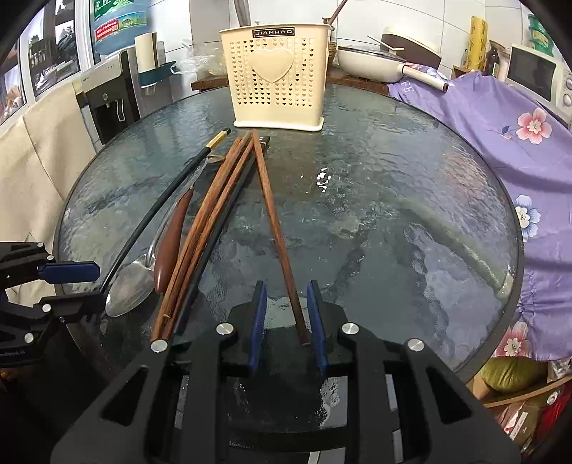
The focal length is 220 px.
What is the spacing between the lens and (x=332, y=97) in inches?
17.26

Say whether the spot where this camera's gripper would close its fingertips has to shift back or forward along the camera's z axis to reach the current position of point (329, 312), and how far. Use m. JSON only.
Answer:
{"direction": "back", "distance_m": 0.040}

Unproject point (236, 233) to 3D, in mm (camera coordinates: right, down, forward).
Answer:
(-38, 2, 167)

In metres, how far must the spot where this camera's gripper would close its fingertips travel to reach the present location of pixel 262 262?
0.031

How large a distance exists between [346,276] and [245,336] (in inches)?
3.40

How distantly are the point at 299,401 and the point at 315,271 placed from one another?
0.277ft

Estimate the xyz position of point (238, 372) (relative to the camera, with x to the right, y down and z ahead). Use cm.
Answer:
(-1.7, 5.1, 6.5)

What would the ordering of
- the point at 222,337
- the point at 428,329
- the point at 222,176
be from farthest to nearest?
the point at 222,176, the point at 428,329, the point at 222,337

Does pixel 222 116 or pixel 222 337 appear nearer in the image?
pixel 222 337

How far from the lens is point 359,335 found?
7.2 cm

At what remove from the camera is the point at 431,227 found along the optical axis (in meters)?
0.170

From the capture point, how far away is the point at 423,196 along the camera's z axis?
0.198 meters

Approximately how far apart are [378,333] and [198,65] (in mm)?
1038

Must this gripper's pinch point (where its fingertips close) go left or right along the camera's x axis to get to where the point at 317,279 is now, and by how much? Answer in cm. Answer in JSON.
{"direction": "right", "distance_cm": 2.0}

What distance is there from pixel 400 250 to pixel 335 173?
106mm

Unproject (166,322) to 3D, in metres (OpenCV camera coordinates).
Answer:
(-0.074, 0.058, 0.114)

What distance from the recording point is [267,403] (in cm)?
8.9

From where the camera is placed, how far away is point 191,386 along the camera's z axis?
0.158 feet

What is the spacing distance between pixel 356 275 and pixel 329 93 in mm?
499

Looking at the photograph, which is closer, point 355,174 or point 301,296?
point 301,296

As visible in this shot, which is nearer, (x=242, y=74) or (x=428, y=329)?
(x=428, y=329)

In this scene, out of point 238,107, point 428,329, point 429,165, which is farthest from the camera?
point 238,107

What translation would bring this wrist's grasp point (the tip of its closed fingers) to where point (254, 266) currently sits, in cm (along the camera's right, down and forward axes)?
(-2.2, -1.2, 1.9)

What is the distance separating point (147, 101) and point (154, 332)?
0.989m

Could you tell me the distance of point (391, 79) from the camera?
24.35 inches

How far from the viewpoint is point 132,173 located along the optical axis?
0.793 feet

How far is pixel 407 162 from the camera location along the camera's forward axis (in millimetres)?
242
